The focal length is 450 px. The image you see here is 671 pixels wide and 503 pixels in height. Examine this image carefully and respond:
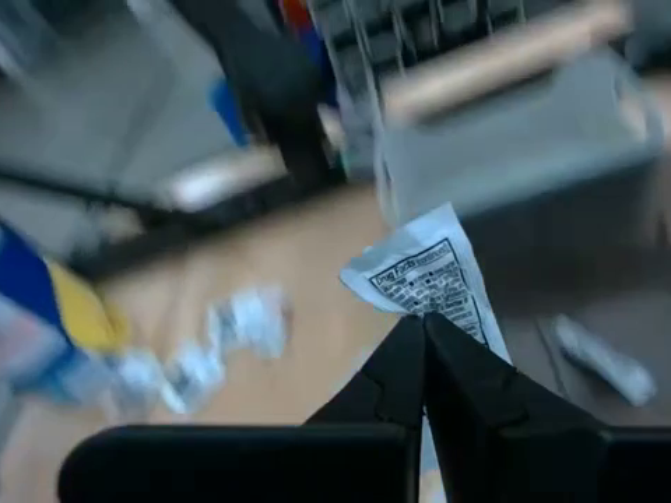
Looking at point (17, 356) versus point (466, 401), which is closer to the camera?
point (466, 401)

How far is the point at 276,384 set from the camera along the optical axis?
0.368 m

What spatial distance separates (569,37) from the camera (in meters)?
0.503

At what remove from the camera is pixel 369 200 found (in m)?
0.471

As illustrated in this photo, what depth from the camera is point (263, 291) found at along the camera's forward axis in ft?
1.473

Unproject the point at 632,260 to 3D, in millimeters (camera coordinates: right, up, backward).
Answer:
(207, -6, -299)

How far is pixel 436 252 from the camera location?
0.113m

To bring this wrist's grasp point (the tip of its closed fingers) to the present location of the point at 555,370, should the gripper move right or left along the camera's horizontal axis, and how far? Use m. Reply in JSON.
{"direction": "right", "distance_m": 0.119}

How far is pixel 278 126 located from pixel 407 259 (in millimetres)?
350

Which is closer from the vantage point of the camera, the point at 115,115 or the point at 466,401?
the point at 466,401

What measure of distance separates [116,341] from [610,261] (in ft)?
1.433

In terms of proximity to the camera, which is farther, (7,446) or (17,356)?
(7,446)

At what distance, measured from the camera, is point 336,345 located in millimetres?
367

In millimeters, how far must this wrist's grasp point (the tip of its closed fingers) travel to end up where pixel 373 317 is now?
264

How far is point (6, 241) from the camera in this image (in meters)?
0.388

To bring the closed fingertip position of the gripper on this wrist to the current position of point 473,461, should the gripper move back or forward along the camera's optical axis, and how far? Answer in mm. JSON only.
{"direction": "back", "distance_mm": 43}

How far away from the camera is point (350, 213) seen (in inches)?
18.55

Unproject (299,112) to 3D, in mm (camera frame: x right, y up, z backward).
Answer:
(-32, 130, -430)

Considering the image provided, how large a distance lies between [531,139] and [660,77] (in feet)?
0.479

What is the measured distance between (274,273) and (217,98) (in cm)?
189.1

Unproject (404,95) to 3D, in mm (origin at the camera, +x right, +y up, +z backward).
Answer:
(88, 197, -571)

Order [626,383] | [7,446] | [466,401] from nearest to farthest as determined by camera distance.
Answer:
[466,401] < [626,383] < [7,446]

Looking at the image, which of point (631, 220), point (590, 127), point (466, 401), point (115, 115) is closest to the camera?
point (466, 401)

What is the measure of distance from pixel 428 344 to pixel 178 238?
50.9 centimetres

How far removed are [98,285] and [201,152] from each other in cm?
196.3

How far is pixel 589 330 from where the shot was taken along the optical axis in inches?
11.10

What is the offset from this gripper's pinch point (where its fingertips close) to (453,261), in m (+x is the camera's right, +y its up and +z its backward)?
(0.010, 0.017, -0.005)
